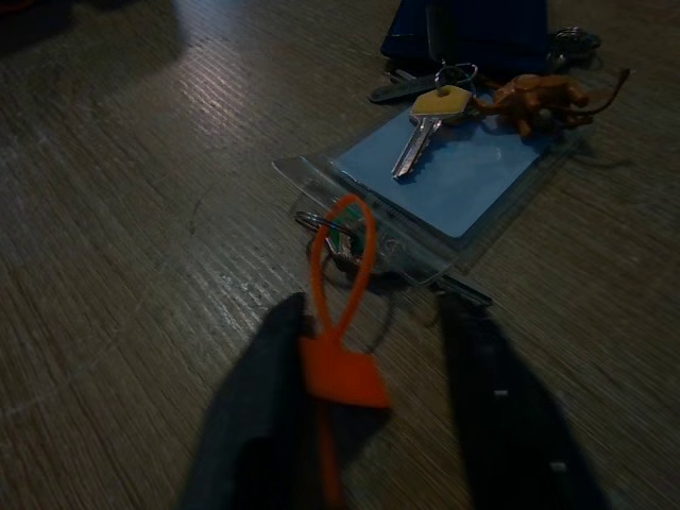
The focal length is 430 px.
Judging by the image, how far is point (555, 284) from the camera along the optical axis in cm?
12.0

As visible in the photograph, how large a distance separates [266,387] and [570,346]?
0.260 ft

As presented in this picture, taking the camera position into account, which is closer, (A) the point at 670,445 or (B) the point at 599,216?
(A) the point at 670,445

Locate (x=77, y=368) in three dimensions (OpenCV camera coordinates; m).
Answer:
(-0.072, 0.031, 0.115)

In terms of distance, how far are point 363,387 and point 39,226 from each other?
0.411ft

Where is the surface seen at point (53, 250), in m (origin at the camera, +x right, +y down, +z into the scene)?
(-0.095, -0.002, 0.139)

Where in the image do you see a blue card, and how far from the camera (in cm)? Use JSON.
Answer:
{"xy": [469, 181], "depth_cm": 14.2}

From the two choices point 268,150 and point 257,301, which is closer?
point 257,301

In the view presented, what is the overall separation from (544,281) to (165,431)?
10.9cm

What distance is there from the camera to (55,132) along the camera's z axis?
176 millimetres

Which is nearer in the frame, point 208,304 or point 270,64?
point 208,304

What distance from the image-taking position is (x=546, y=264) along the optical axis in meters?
0.12

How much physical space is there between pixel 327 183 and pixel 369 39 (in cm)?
9.9

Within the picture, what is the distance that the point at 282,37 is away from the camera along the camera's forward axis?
0.21 m

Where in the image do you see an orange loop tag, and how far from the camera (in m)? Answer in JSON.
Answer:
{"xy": [340, 356], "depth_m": 0.104}

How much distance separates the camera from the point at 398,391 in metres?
0.10

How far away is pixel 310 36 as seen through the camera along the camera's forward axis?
0.21 meters

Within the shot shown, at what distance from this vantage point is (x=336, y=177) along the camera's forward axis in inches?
5.91

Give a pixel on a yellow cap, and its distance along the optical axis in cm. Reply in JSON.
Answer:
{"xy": [441, 102], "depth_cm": 15.6}

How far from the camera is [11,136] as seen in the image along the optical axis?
0.575 ft
